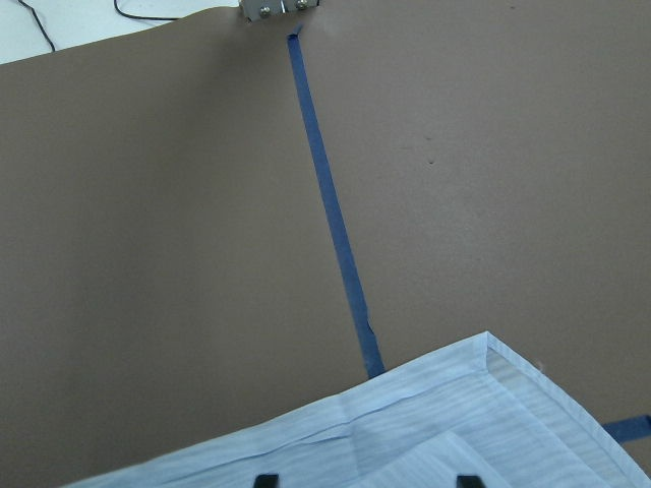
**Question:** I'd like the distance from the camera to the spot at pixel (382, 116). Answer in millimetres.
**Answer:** roughly 349 mm

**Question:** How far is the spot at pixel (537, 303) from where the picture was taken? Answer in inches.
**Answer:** roughly 10.6 in

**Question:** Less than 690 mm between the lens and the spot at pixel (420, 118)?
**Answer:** yes

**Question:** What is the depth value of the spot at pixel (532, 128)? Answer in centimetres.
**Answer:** roughly 32.8 cm

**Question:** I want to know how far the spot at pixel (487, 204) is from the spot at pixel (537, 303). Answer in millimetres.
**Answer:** roughly 71 mm

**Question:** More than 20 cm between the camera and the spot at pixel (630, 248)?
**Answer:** yes

